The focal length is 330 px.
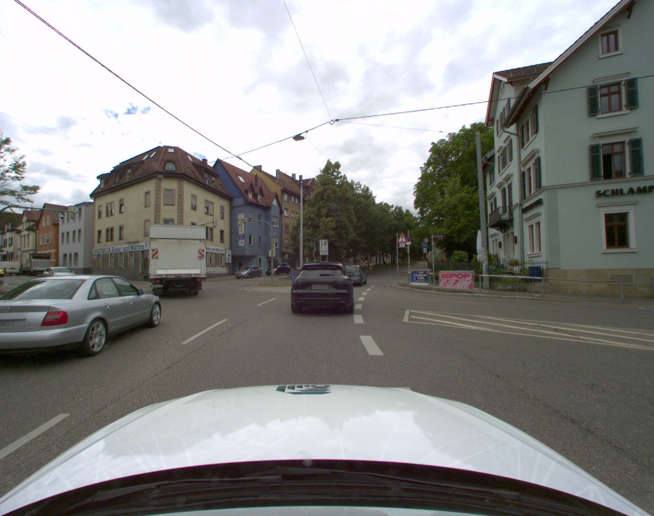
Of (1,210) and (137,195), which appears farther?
(137,195)

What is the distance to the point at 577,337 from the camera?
7.29 metres

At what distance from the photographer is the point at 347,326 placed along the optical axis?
26.8ft

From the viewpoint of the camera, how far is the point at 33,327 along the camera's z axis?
4.33m

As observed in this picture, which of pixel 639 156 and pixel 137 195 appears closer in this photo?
pixel 639 156

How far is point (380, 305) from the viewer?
12.9m

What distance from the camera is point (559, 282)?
18.4m

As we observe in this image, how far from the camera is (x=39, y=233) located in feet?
171

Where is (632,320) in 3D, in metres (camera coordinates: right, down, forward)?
(8.70, 1.78, 10.30)

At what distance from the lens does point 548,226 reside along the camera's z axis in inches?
739

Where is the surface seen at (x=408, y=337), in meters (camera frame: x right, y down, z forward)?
(1.63, 1.63, 6.97)

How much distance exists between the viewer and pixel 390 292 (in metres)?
19.2

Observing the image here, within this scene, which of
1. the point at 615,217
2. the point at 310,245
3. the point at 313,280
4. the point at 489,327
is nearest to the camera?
the point at 489,327

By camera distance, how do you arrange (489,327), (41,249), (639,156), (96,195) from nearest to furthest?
(489,327)
(639,156)
(96,195)
(41,249)

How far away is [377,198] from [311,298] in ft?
138

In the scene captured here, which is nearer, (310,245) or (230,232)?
(310,245)

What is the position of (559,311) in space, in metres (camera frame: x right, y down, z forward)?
(7.90, 1.83, 12.06)

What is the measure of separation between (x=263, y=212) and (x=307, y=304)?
4240cm

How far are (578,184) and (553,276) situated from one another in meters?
4.82

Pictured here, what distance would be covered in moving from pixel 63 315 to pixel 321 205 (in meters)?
31.8

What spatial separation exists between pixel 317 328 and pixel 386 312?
11.3 feet

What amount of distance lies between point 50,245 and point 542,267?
63820 mm

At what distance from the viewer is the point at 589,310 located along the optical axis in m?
12.5
